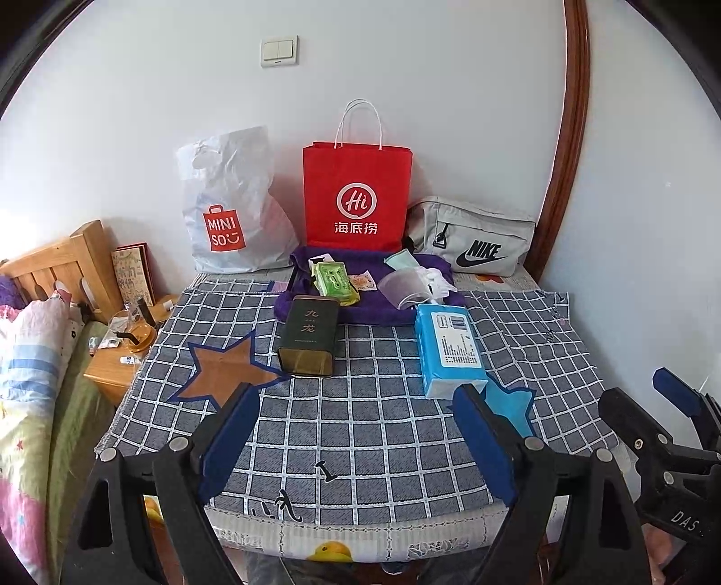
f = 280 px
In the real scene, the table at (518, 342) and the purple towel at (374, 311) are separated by 0.297 m, point to point.
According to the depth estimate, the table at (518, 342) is 0.481 m from the camera.
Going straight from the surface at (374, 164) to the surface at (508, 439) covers 0.557 m.
